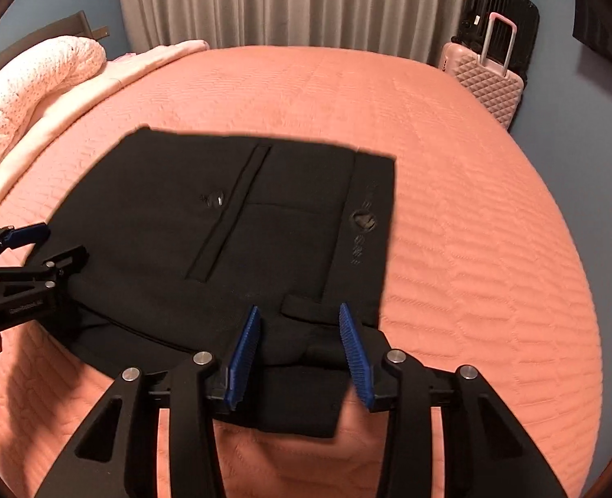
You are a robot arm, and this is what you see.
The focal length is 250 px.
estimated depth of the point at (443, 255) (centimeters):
19.2
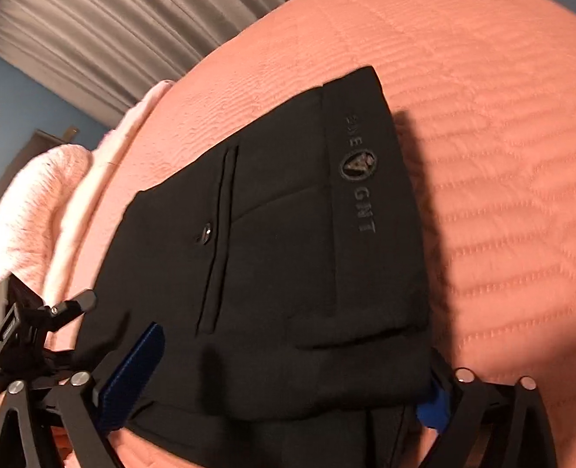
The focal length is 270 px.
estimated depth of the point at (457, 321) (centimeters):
9.0
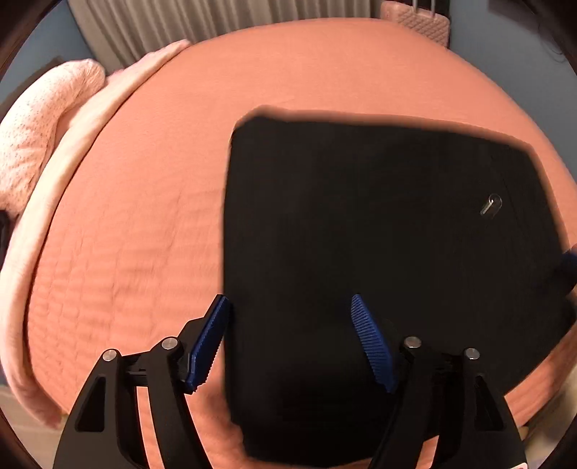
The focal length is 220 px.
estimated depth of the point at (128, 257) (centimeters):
17.0
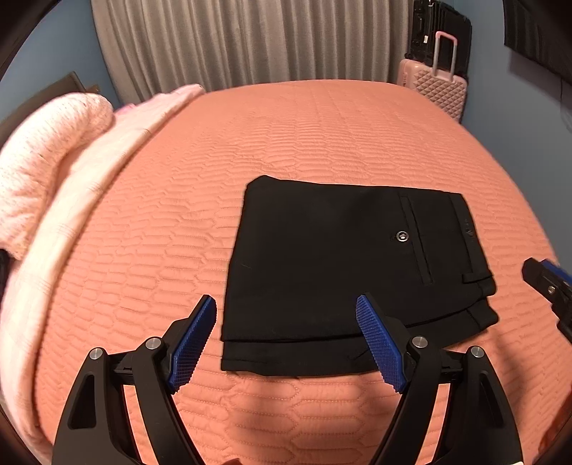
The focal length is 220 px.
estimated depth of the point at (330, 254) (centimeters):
24.3
